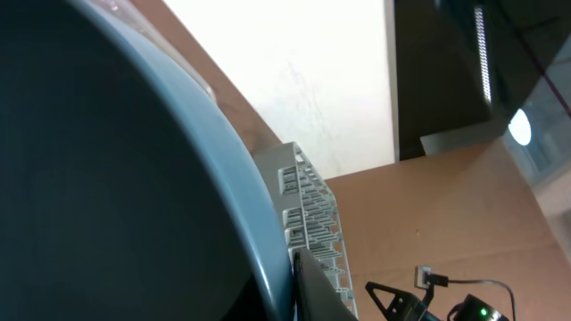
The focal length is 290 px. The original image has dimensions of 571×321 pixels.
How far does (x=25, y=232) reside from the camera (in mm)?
139

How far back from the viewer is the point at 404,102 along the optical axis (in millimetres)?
862

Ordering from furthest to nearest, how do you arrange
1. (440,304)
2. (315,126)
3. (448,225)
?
1. (448,225)
2. (440,304)
3. (315,126)

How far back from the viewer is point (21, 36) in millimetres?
105

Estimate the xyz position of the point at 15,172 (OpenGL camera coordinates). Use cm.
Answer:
(-12.7, -0.5, -13.3)

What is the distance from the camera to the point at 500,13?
62.8 centimetres

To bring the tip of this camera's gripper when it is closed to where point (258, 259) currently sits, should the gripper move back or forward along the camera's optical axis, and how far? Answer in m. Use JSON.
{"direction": "back", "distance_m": 0.032}

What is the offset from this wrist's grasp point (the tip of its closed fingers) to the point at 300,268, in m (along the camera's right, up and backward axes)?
(0.004, 0.006, 0.020)

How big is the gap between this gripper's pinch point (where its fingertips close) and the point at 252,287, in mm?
32

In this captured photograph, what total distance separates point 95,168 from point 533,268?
1243mm

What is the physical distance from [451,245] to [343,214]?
41.1 cm

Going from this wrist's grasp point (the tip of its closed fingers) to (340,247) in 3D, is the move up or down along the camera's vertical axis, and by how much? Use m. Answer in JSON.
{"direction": "down", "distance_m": 0.264}

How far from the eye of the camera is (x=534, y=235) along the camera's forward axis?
3.149ft

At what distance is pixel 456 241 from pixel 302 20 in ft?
3.069

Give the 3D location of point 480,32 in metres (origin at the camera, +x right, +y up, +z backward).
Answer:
(0.449, 0.300, -0.667)

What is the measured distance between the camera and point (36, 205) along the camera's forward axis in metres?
0.136

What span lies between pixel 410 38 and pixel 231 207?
70.5 cm

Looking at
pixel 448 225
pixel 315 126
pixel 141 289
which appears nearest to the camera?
pixel 141 289

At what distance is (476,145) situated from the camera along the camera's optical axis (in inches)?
44.33

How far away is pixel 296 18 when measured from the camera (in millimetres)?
547

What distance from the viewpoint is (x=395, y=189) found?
1176 mm

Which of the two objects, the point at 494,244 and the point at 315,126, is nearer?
the point at 315,126

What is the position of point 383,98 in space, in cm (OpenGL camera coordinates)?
(27.2, 17.8, -82.4)

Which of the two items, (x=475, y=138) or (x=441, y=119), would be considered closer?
(x=441, y=119)

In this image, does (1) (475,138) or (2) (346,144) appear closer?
(2) (346,144)

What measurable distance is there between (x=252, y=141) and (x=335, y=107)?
10.65 inches

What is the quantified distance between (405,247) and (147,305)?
111.2cm
